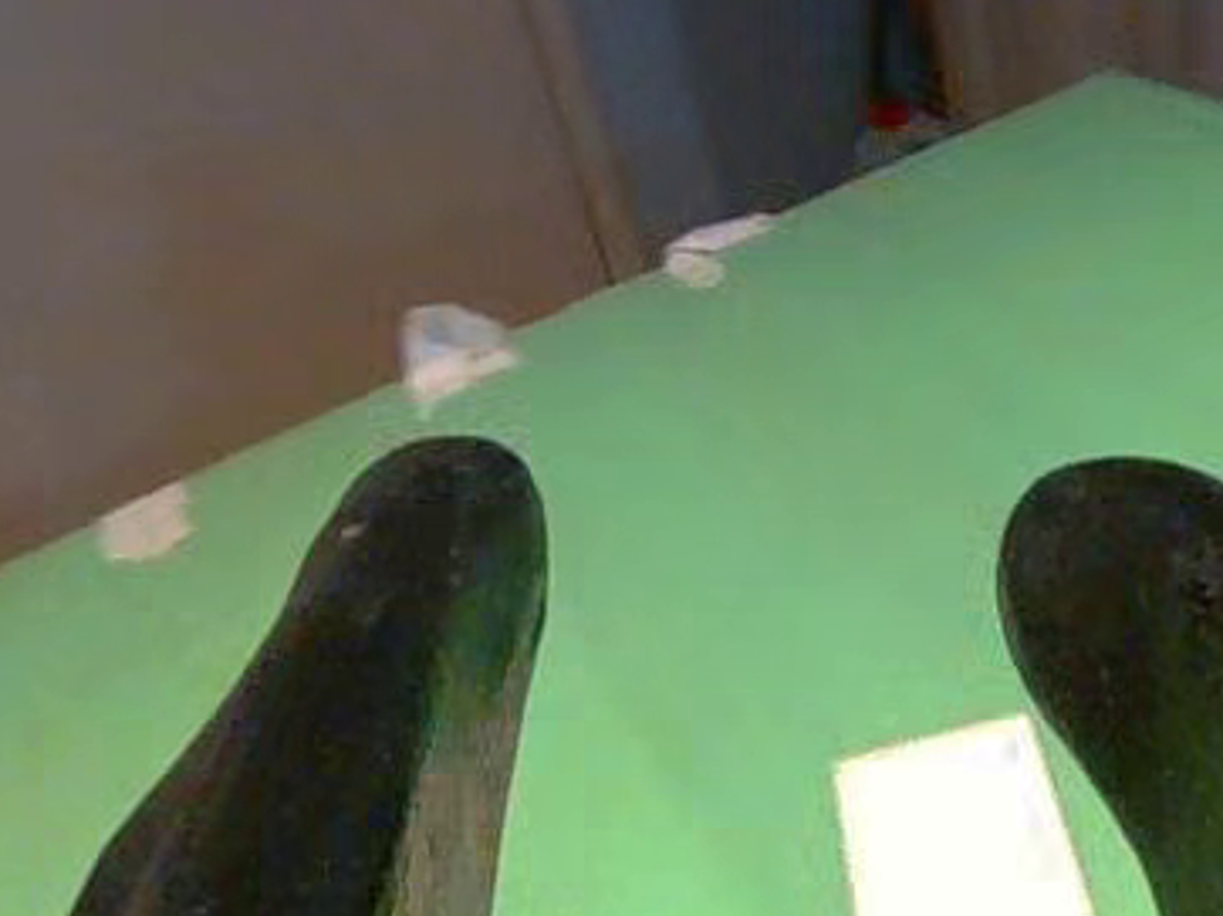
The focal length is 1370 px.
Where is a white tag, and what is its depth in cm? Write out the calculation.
Position in the image: (967, 880)
Edges: (856, 908), (1075, 865)
Size in the image = sqrt((1075 - 856)^2 + (908 - 865)^2) = 223 px
Physical size: about 5.3 cm
Depth = focal length * physical size / size in the image = 1370 * 5.3 / 223 = 32.6 cm
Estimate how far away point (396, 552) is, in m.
0.08
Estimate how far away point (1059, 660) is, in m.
0.10
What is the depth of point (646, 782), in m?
0.38
